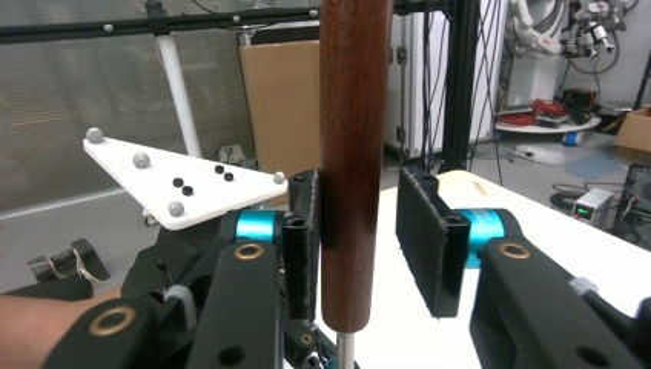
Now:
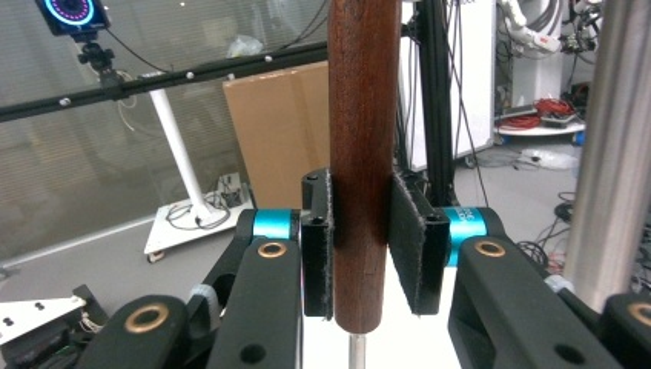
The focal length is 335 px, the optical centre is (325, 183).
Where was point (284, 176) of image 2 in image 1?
[293, 147]
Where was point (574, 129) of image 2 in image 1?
[566, 130]
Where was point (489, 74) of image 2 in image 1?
[494, 68]
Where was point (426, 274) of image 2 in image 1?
on the gripper
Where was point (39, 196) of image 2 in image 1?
[28, 150]
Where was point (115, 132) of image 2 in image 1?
[116, 92]
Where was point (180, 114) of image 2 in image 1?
[185, 79]
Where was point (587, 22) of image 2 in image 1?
[585, 29]
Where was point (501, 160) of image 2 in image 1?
[497, 153]
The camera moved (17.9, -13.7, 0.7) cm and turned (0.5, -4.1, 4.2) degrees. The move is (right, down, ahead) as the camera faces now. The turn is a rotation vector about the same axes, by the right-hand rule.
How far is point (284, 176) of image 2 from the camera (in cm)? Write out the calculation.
Same point in image 1: (293, 147)
Lens distortion: small
Corrected for the turn = (293, 147) rotated by (-0.5, 4.1, -4.2) degrees = (315, 152)
Parallax in x = 315 - 284 = 31 px
Pixels from centre = 315 - 325 = -10 px
Depth = (focal length * move right - pixels from centre * move ahead) / parallax = (335 * 17.9 - (-10) * 0.7) / 31 = (5996.5 - (-7)) / 31 = 6003.5 / 31 = 193.7 cm
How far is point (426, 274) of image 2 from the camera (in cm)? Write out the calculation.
Same point in image 1: it moves with the camera, so can't triangulate
Depth by eye ~ 8.2 cm
